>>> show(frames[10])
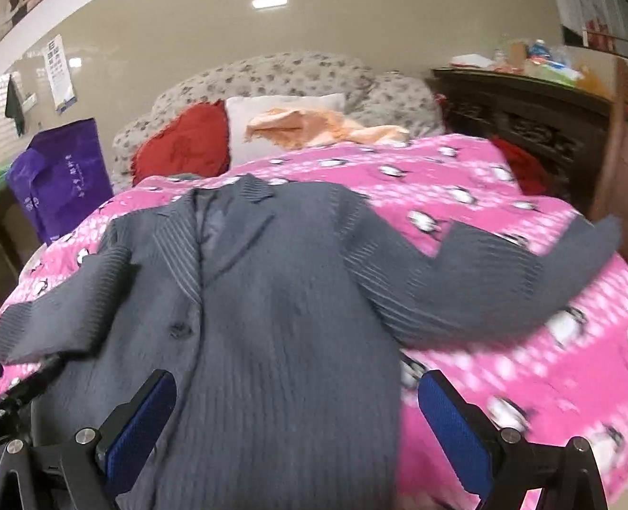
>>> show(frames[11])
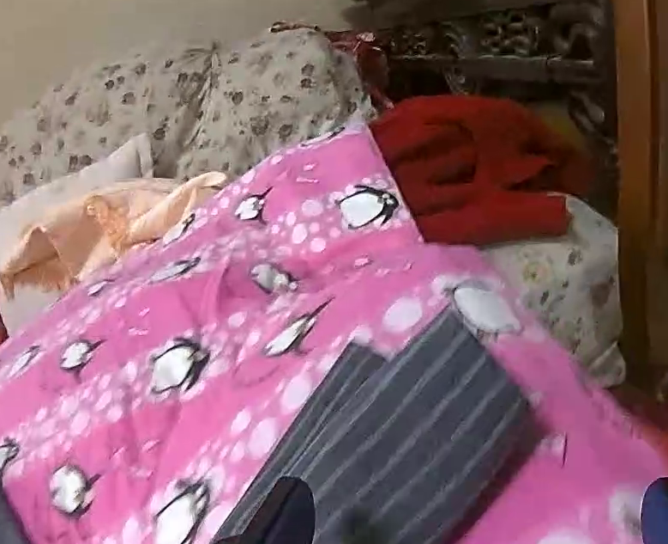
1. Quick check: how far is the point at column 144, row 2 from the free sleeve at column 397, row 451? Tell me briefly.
Around 1280 millimetres.
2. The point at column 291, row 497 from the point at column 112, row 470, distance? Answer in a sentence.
It's about 228 millimetres.
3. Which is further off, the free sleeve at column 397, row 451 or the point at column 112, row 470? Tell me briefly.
Farther: the point at column 112, row 470
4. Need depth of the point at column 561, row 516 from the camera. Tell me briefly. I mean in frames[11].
Maybe 112 millimetres.
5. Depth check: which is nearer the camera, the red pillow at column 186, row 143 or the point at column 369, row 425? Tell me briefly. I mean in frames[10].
Going with the point at column 369, row 425.
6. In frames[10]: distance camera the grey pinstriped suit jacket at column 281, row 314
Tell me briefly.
Estimated at 285 millimetres.
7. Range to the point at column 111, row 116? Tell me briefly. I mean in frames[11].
943 millimetres from the camera.
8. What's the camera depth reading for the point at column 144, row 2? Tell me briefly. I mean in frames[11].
1095 millimetres, roughly.
